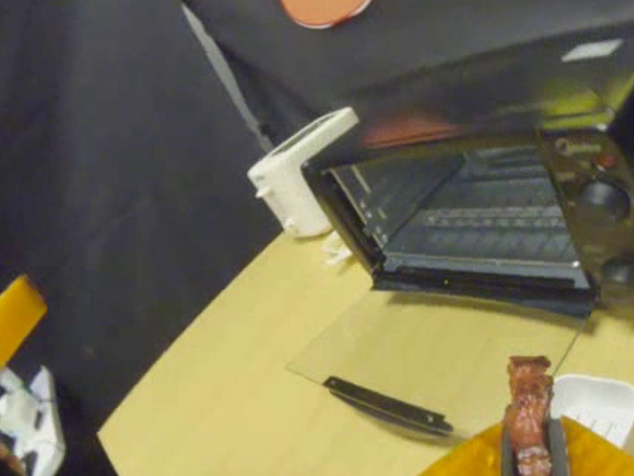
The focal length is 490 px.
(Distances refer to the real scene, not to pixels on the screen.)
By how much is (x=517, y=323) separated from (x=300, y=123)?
0.771 meters

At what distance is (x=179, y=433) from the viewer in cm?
61.7

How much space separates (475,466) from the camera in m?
0.105

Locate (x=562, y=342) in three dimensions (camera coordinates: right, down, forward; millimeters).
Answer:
(201, 103, 352)

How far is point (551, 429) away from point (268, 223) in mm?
1045

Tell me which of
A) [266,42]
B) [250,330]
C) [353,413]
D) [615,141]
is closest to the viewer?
[615,141]

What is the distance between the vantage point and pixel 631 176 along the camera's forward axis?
0.240 metres

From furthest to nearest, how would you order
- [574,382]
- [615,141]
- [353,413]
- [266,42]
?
[266,42], [353,413], [574,382], [615,141]

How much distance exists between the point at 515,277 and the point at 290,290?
430 millimetres

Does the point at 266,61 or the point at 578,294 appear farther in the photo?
the point at 266,61

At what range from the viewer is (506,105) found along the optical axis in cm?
34.3

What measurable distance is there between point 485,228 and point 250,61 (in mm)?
770

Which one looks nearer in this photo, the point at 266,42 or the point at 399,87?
the point at 399,87

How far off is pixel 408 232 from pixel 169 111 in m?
0.797

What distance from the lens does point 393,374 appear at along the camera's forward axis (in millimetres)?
449

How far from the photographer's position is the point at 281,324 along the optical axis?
0.687 meters

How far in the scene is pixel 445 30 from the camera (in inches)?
27.26

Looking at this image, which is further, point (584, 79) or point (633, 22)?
point (633, 22)

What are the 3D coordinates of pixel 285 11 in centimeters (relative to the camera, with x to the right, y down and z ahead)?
(-10.9, -50.8, 87.6)

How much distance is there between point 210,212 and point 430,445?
96.4 cm

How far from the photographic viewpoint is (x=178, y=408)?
682 millimetres

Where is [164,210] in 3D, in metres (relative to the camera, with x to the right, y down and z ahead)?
(-0.431, -0.080, 1.259)

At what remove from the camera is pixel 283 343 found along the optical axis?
0.640 metres
